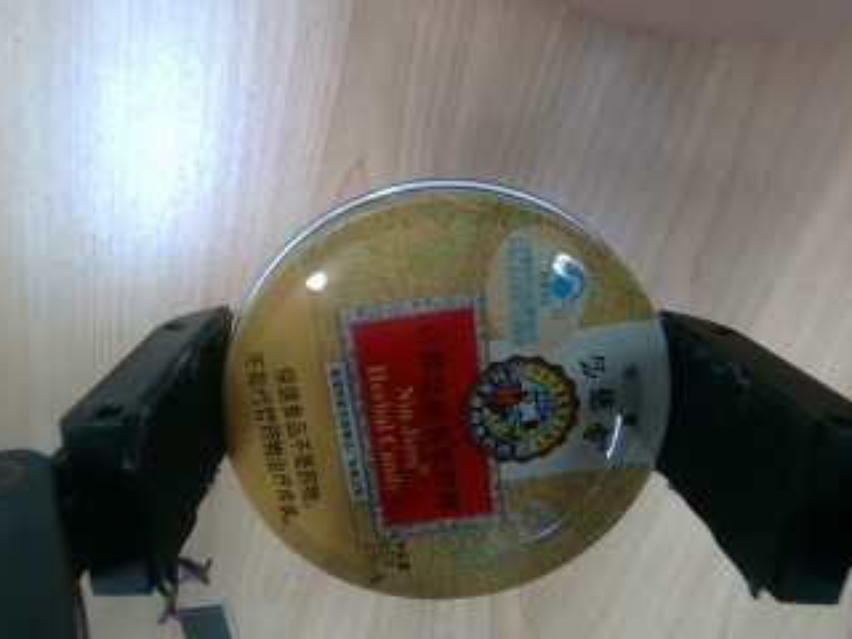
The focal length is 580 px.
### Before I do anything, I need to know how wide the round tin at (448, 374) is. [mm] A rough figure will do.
65 mm

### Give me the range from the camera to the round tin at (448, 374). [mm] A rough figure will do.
83 mm

